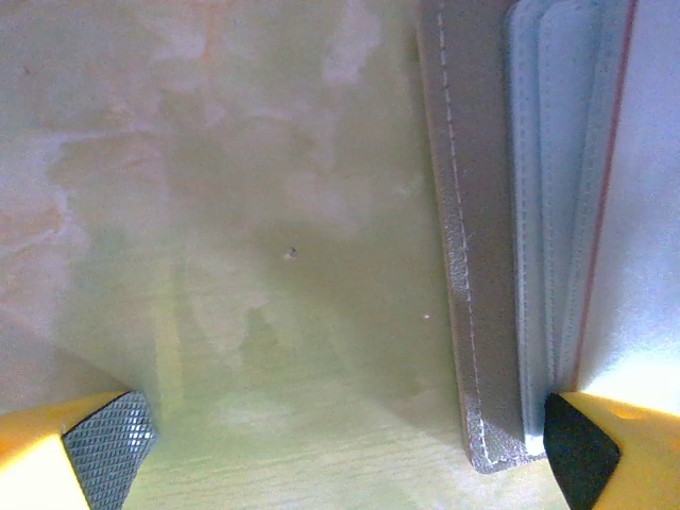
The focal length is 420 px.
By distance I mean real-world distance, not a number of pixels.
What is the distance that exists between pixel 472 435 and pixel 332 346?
0.041m

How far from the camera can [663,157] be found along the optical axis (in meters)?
0.073

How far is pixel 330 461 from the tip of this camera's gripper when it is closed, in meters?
0.021

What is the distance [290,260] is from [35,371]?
5.9 centimetres

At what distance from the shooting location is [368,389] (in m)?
0.094

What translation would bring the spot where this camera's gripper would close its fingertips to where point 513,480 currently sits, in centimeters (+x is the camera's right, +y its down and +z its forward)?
(4.3, 2.8, 1.1)

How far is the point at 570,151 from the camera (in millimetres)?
76

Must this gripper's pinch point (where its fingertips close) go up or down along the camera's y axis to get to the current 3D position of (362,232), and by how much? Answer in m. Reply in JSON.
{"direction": "up", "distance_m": 0.034}

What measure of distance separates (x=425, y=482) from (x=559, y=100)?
92 millimetres

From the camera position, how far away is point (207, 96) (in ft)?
0.237

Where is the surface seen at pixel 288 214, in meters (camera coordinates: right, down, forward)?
(-0.010, -0.008, 0.080)

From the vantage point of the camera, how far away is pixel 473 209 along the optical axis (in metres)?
0.082

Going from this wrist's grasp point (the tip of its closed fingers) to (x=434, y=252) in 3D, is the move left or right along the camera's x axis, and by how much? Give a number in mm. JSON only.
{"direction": "right", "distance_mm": 18}

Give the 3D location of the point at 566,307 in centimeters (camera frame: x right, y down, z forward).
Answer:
(4.7, 1.1, 8.7)

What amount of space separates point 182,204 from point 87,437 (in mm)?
45

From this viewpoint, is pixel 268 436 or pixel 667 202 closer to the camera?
pixel 667 202

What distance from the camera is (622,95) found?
7.1cm

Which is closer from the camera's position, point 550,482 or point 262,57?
point 262,57

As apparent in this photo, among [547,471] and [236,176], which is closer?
[236,176]

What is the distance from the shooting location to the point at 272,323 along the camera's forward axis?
0.285ft

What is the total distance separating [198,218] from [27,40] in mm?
39

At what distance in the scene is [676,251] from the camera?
3.11 inches

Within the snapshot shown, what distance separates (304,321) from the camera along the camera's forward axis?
0.087 meters

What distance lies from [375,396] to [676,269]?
0.066 meters

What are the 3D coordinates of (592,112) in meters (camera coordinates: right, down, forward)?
(0.045, -0.025, 0.073)
